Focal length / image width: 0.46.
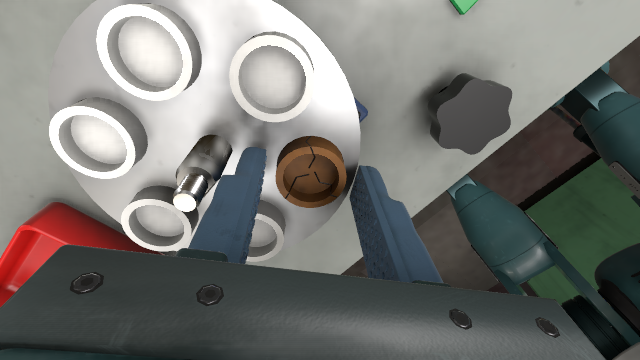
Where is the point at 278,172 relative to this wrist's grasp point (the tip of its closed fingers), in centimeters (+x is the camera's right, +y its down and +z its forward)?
(-1.5, -0.1, -0.9)

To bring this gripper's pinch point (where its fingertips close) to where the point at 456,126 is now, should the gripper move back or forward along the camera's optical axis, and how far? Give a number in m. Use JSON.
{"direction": "forward", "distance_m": 0.019}

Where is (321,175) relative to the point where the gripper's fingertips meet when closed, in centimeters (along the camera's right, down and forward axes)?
(0.6, 0.1, 0.2)

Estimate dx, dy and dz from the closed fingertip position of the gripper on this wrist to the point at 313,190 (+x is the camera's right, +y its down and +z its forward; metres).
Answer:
(0.002, 0.008, 0.007)

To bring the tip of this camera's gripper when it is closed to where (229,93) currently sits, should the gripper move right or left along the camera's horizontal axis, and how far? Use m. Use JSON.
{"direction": "left", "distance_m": 0.035}

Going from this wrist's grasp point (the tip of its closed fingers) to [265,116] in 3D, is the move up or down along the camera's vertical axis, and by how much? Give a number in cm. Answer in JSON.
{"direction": "up", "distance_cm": 2.4}

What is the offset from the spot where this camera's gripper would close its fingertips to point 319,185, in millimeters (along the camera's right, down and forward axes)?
(5, 6, 5)

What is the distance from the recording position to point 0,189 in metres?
0.208

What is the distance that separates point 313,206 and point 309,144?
0.033 metres

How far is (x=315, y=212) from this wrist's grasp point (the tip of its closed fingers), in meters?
0.028

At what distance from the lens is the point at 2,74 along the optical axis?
0.171 meters

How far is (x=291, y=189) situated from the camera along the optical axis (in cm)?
15.5

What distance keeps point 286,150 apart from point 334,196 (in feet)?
0.108

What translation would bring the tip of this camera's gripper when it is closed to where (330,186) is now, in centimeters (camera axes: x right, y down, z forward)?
(1.0, 0.6, 0.5)

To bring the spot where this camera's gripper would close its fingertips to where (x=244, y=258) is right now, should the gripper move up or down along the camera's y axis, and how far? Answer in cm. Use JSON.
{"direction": "down", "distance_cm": 2.6}

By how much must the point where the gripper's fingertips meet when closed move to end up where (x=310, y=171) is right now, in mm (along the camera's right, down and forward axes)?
(0, -1, 1)

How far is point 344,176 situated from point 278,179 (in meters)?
0.032

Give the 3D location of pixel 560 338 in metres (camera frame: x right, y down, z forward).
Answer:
(0.051, 0.033, 0.065)

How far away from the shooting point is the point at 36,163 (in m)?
0.199

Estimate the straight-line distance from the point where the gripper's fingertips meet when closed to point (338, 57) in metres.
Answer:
0.073
